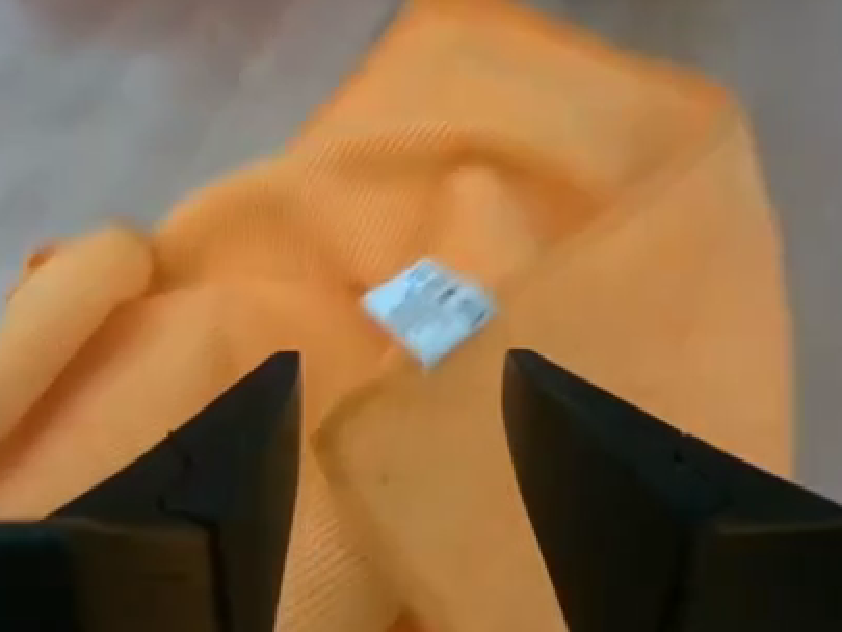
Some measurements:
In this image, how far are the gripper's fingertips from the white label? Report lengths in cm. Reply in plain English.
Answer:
I estimate 5.1 centimetres.
